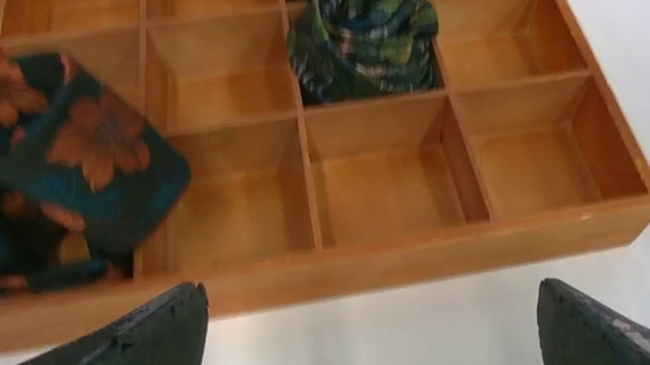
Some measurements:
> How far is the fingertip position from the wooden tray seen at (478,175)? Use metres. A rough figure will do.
roughly 0.16 metres
